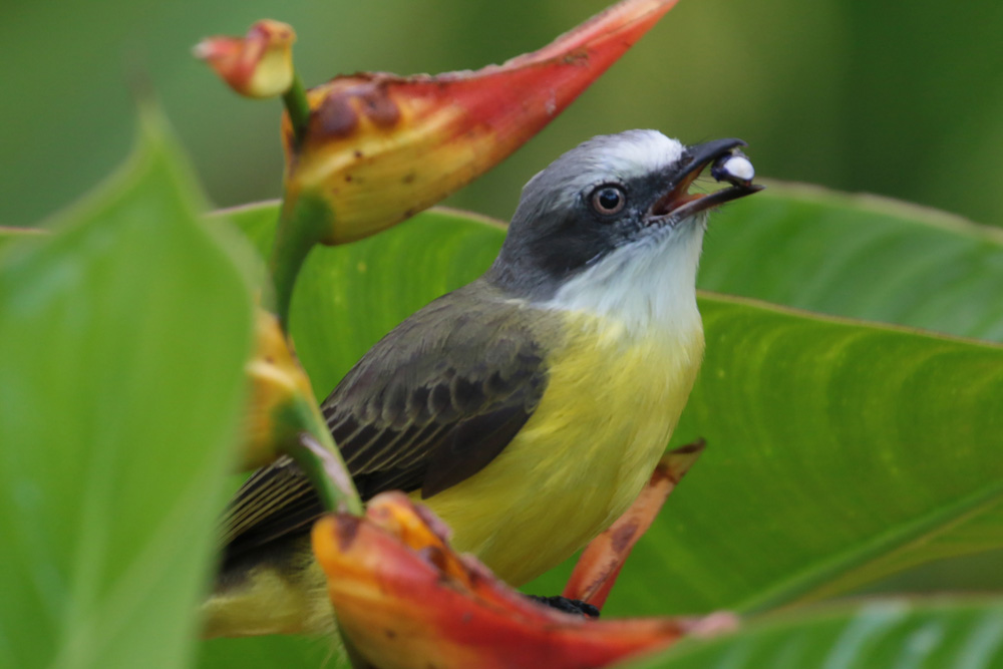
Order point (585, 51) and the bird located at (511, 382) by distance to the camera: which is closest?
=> point (585, 51)
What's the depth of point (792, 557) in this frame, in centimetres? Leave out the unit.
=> 26.2
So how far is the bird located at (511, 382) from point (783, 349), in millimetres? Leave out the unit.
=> 37
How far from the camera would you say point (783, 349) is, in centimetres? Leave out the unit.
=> 24.5
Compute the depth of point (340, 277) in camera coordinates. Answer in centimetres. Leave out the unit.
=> 27.0
